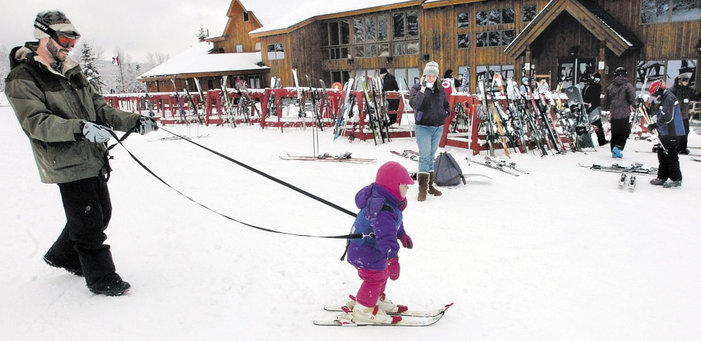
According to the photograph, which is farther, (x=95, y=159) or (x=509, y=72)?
(x=509, y=72)

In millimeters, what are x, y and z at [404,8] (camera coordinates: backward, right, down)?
(-23625, 2938, -8890)

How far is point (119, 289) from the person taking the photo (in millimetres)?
3197

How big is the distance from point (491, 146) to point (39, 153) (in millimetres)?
8085

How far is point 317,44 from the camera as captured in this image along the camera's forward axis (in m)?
28.0

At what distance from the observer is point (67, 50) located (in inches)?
116

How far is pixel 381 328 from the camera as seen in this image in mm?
2898

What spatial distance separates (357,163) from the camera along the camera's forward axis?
27.8ft

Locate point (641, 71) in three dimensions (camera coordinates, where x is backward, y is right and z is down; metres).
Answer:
(-16.30, 11.01, -3.72)

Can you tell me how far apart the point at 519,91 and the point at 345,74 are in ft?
63.0

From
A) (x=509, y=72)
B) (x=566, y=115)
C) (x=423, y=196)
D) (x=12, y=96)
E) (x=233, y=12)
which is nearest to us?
(x=12, y=96)

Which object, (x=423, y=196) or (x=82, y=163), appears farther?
(x=423, y=196)

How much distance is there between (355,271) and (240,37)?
33841 mm

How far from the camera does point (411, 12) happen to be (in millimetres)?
23688

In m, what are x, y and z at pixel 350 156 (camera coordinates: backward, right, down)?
(-8.91, 0.01, -0.30)

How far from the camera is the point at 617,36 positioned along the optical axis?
14.9m

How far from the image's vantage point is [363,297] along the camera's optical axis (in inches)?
112

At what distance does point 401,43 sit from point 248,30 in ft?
48.8

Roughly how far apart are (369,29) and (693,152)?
1927 centimetres

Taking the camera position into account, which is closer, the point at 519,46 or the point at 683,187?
the point at 683,187

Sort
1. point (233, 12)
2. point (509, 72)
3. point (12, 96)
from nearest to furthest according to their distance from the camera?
1. point (12, 96)
2. point (509, 72)
3. point (233, 12)

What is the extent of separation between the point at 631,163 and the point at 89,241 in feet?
29.3

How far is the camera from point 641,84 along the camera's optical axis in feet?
53.5
